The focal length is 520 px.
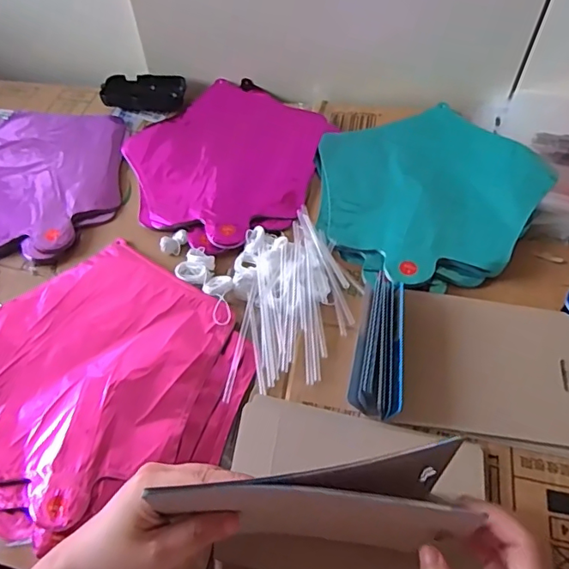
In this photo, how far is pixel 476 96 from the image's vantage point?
0.675m

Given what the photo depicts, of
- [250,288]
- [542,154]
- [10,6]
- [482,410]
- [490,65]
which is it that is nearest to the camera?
[482,410]

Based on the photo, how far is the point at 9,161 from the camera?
0.618m

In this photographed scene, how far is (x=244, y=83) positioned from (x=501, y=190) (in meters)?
0.353

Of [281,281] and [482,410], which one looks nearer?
[482,410]

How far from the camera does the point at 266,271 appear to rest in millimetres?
496

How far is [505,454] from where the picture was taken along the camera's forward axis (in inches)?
16.47

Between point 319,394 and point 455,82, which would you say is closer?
point 319,394

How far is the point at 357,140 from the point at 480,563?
0.442 meters

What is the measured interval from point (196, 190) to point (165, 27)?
0.241m

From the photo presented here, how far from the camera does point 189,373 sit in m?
0.442

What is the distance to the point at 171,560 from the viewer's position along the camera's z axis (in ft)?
1.018

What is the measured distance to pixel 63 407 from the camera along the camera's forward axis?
424mm

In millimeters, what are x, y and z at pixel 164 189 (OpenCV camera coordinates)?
(-137, -108, 577)

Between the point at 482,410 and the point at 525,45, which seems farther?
the point at 525,45

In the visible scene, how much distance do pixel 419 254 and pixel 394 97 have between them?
28.4 centimetres

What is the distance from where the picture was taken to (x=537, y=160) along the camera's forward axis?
58.1cm

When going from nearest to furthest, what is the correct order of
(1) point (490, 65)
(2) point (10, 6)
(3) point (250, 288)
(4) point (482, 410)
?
1. (4) point (482, 410)
2. (3) point (250, 288)
3. (1) point (490, 65)
4. (2) point (10, 6)

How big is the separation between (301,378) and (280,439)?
2.27 inches

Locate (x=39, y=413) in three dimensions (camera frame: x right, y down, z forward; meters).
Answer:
(-0.207, 0.109, 0.421)

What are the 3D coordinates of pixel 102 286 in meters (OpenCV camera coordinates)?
(-0.182, 0.002, 0.502)

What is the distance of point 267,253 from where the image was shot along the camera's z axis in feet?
1.676

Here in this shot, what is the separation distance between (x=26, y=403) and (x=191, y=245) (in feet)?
0.709
